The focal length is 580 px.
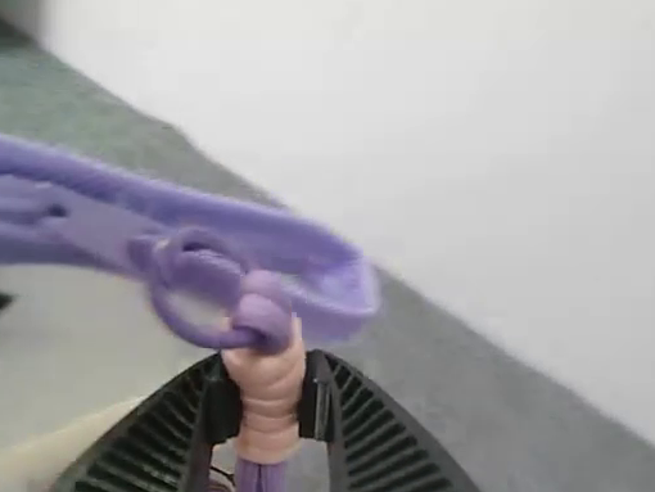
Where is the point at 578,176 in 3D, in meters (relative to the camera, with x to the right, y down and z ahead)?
(0.184, -0.051, 0.431)

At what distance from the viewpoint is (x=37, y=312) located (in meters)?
0.36

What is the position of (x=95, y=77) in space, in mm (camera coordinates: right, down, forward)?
(-225, -164, 563)

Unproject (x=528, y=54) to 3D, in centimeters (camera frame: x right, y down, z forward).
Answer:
(13.9, -13.2, 40.8)

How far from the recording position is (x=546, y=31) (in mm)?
399

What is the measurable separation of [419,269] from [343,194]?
0.306 ft

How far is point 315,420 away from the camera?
0.11 m

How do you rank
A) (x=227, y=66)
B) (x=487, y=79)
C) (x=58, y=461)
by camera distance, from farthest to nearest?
(x=227, y=66) > (x=487, y=79) > (x=58, y=461)

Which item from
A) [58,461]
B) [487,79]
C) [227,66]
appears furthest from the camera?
[227,66]

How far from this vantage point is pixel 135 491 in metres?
0.08

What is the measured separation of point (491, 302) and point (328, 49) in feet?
0.82

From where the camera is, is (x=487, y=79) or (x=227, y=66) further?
(x=227, y=66)

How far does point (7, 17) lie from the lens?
578 mm

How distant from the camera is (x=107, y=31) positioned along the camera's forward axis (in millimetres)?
537

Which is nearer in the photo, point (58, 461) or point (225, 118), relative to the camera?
point (58, 461)

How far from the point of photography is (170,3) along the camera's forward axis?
50.0cm

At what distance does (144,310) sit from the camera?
39.0 centimetres

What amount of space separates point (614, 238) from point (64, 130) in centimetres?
45.3

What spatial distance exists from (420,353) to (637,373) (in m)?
0.18

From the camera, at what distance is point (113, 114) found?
53.7 cm

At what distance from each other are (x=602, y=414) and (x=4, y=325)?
453mm

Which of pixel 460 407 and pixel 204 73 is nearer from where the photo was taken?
pixel 460 407

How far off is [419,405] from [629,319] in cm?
18.7
